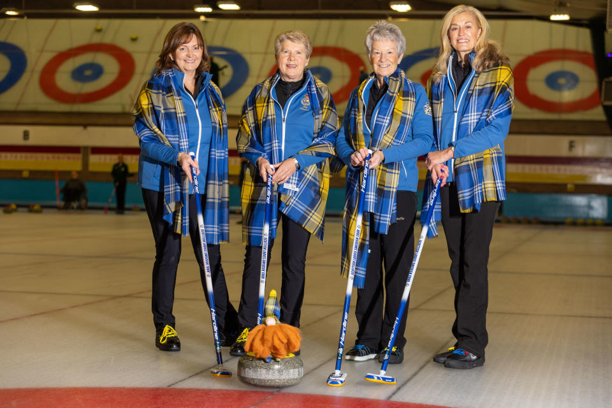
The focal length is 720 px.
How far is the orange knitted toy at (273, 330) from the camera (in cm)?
307.8
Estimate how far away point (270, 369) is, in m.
3.09
